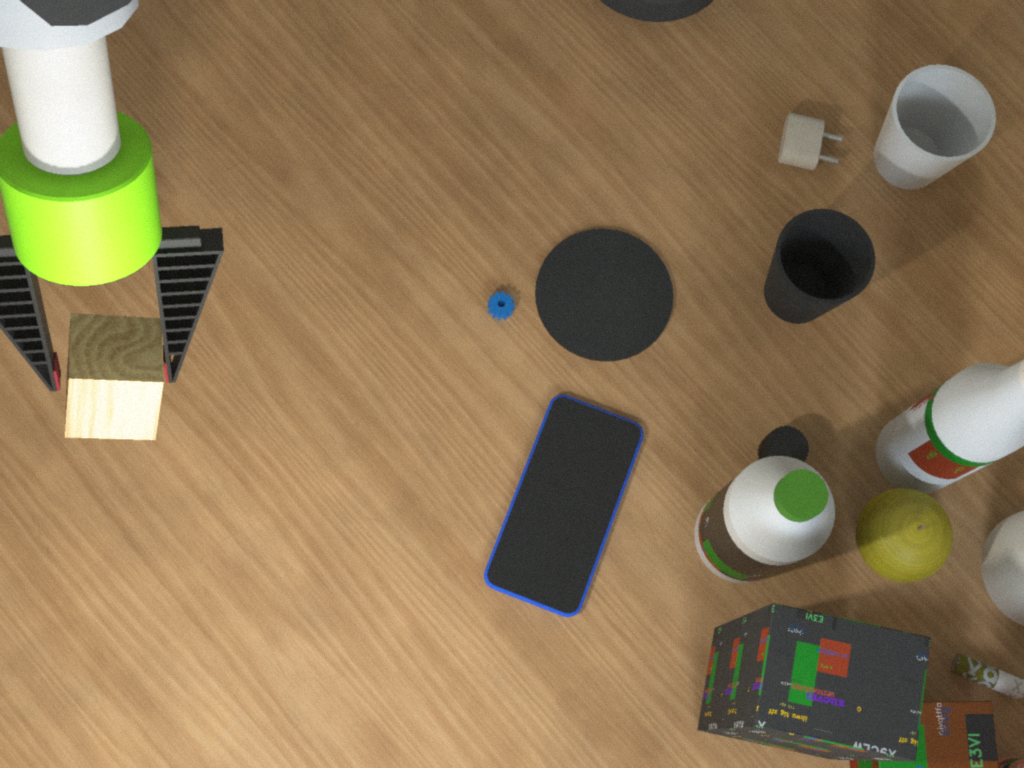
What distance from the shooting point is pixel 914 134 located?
1057 millimetres

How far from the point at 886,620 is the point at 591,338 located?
290 mm

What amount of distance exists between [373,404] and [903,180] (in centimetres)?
43.4

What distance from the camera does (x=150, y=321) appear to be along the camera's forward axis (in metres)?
0.74

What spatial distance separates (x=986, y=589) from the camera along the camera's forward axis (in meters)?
0.97

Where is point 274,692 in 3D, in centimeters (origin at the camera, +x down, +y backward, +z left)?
(20.9, -92.4, 16.1)

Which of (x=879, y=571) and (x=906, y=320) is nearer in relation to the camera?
(x=879, y=571)

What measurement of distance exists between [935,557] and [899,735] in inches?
7.17

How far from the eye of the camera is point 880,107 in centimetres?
106.6

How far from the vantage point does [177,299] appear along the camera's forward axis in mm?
699

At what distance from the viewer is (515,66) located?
105.6 centimetres

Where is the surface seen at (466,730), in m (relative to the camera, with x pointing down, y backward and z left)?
(0.235, -0.925, 0.031)

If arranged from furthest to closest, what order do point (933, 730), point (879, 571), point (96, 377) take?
point (879, 571)
point (933, 730)
point (96, 377)

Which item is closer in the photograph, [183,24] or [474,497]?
[474,497]

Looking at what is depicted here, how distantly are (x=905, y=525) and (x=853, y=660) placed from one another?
0.544 ft

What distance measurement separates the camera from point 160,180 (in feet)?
3.33

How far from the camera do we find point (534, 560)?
949 mm

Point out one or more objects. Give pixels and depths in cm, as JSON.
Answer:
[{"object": "block", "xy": [113, 377], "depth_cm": 70.8}, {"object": "cup", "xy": [818, 265], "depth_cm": 101.4}]
